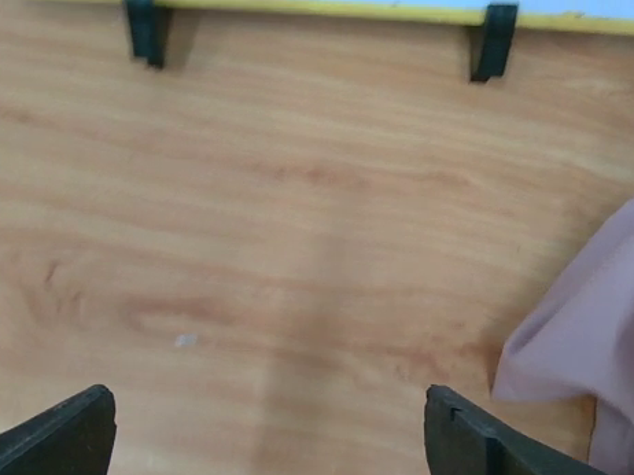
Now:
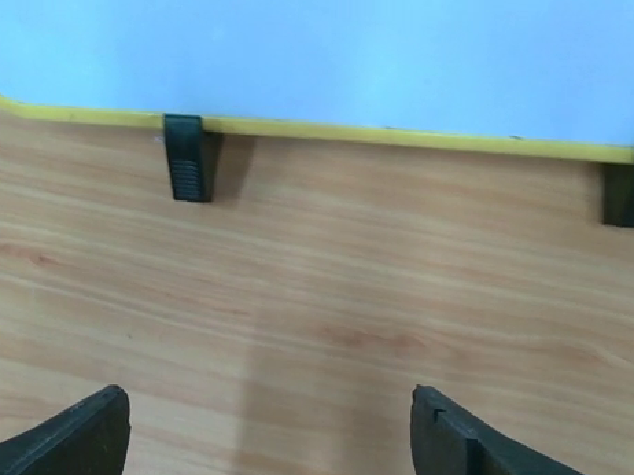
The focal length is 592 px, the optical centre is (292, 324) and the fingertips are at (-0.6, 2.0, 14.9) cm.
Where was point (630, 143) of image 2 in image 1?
[481, 7]
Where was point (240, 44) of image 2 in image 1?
out of view
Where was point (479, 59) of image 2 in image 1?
out of view
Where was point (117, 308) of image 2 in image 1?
[89, 153]
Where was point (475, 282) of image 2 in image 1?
[374, 127]
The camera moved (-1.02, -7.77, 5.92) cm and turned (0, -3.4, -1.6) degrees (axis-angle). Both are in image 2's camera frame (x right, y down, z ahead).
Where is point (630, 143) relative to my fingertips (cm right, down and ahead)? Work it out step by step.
Match in image 1: (481, 7)
Lens distortion: small
With the camera's turn undone = (481, 7) rotated by (0, 3.4, 1.6) degrees = (530, 6)
Shift in y = 6 - 143 = -137 px
Pixels from centre = 6 - 324 = -318 px
Depth = (focal length · move down - pixels from centre · move ahead) / shift = (592 · (-7.77) - (-318) · 5.92) / (-137) = (-4599.84 - (-1882.56)) / (-137) = -2717.28 / (-137) = 19.8 cm
Right of the camera ≈ 11.4 cm
Down from the camera ≈ -6.2 cm
Offset = (right, down, depth) - fingertips = (11.4, -6.2, 19.8) - (-0.6, 2.0, 14.9) = (12.0, -8.2, 4.9) cm
Between the fingers? no
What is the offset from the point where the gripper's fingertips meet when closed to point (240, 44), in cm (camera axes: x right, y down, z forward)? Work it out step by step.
Match in image 1: out of view, so can't triangulate
Estimated depth ≈ 18.4 cm
Right of the camera = (x - centre x) · depth / focal length = (240 - 292) · 18.4 / 592 = -1.6 cm
Down from the camera = (y - centre y) · depth / focal length = (44 - 324) · 18.4 / 592 = -8.7 cm
Offset = (right, down, depth) - fingertips = (-1.6, -8.7, 18.4) - (-0.6, 2.0, 14.9) = (-1.0, -10.7, 3.5) cm
Between the fingers? no
